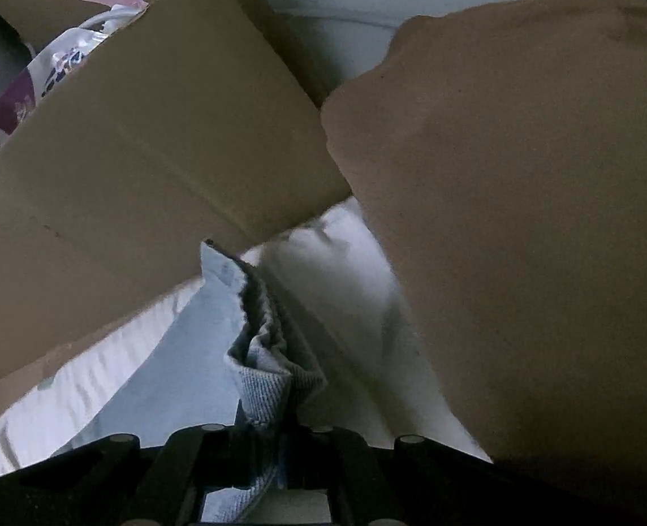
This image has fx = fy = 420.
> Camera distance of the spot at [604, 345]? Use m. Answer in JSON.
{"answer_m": 0.09}
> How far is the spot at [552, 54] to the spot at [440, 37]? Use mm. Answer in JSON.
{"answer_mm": 61}
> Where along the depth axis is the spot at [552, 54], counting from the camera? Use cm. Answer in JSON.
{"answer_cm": 15}
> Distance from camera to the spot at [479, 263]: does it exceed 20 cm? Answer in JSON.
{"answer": false}
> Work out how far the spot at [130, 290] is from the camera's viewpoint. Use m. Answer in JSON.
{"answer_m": 0.36}
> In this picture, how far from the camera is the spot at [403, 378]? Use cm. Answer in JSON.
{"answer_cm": 22}
